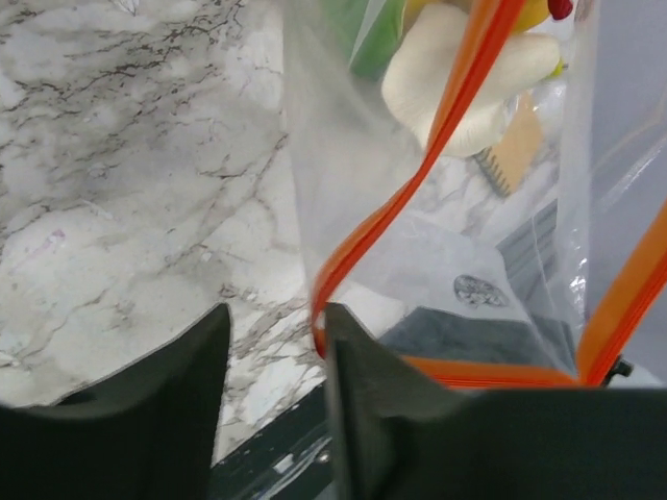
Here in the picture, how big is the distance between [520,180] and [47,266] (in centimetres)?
44.6

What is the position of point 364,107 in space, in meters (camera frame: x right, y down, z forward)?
(0.019, -0.090, 0.288)

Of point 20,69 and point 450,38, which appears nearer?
point 20,69

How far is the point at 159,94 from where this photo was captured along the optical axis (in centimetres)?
19.7

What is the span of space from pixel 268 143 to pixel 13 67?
123mm

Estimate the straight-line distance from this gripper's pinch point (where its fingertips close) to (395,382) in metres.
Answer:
0.073

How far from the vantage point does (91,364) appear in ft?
0.697

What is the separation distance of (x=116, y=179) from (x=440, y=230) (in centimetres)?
29.1

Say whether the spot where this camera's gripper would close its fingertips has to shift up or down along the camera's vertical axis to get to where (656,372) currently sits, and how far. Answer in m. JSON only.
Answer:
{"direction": "down", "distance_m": 0.152}

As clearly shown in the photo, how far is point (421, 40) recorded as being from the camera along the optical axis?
0.832ft

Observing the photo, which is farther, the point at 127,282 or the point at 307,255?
the point at 307,255

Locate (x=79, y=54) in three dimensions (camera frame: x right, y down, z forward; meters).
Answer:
(-0.099, -0.076, 0.169)

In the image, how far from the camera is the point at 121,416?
55 millimetres

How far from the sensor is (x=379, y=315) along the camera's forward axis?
0.388m

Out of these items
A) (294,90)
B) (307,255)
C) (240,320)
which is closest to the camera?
(294,90)

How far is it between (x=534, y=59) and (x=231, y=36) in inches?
6.29

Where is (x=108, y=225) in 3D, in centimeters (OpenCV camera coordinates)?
(-10.3, -1.1, 19.8)

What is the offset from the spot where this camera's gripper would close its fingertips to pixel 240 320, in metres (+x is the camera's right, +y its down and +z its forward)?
(-0.039, 0.023, 0.127)

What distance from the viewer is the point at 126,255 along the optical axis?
0.209 metres

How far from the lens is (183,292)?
0.783ft

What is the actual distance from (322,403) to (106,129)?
270 mm

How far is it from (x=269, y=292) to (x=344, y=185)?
0.086 m

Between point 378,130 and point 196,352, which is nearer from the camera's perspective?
point 196,352

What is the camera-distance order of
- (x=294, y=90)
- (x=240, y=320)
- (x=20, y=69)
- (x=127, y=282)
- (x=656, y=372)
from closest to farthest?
(x=20, y=69)
(x=127, y=282)
(x=294, y=90)
(x=240, y=320)
(x=656, y=372)

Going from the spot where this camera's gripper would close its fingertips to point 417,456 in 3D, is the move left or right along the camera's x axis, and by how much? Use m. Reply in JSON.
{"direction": "right", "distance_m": 0.028}

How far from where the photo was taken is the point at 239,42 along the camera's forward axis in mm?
216

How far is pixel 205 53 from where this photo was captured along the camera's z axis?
205 millimetres
